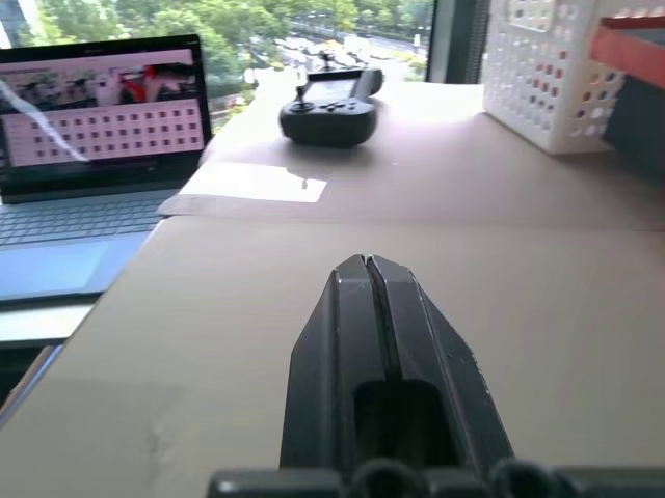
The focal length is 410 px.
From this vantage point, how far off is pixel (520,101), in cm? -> 43 cm.
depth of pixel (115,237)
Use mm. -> 586 mm.
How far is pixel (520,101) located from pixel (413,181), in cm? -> 18 cm.
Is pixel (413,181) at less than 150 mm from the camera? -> No.
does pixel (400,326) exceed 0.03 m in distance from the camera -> Yes.
